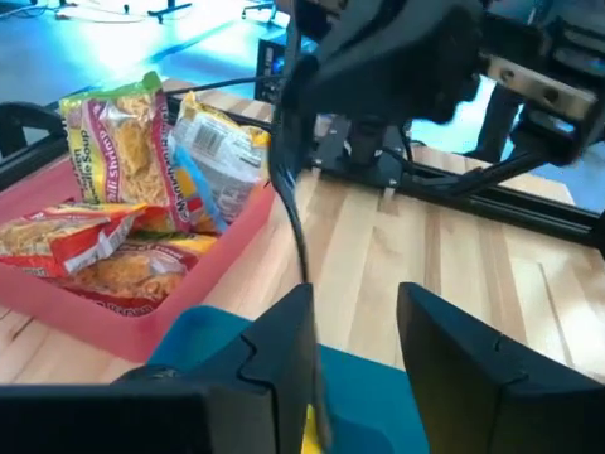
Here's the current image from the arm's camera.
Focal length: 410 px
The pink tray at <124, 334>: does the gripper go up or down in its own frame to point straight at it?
For pointing at the pink tray at <124, 334>, the required vertical shift in the gripper's own frame is down.
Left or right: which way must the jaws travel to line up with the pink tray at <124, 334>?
From the hand's current position, the pink tray at <124, 334> is to the left.
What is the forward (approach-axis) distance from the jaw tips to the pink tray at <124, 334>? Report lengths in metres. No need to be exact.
The along-axis distance from the fingertips to the pink tray at <124, 334> works out to 0.15 m.
